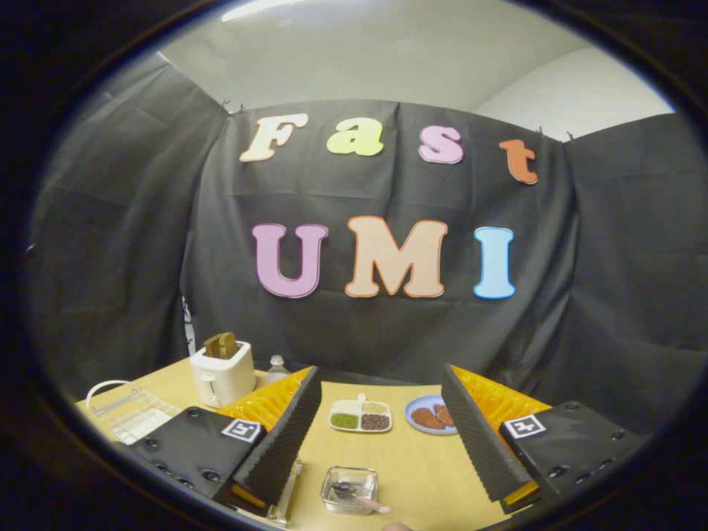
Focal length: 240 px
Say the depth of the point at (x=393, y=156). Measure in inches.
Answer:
34.2
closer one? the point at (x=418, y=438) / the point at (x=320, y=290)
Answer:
point at (x=418, y=438)
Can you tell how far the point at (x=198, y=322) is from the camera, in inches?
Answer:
35.2
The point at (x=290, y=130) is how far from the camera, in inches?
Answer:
36.2
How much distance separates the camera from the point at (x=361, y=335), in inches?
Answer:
32.3
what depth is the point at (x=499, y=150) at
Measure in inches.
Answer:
32.6
